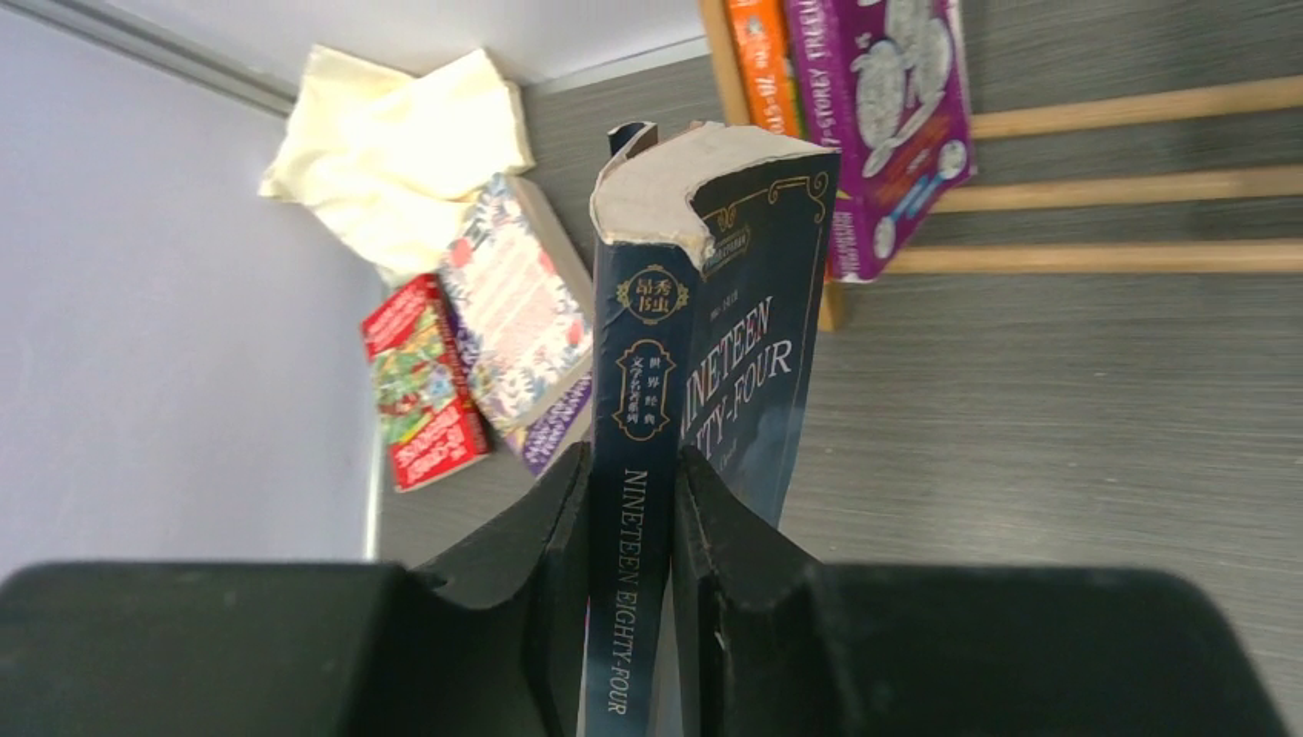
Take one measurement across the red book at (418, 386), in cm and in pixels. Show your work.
Physical size ≈ 19.9 cm
Endpoints: (393, 295), (444, 475)
Apparent size = sqrt((444 - 393)^2 + (475 - 295)^2) = 187 px
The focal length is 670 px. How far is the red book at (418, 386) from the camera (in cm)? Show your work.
Depth = focal length * physical size / apparent size = 670 * 19.9 / 187 = 71.3 cm
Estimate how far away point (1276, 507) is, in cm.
35.8
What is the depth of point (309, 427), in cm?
77.8
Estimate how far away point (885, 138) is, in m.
0.343
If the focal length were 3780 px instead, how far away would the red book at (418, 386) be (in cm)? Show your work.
Depth = focal length * physical size / apparent size = 3780 * 19.9 / 187 = 402.3 cm
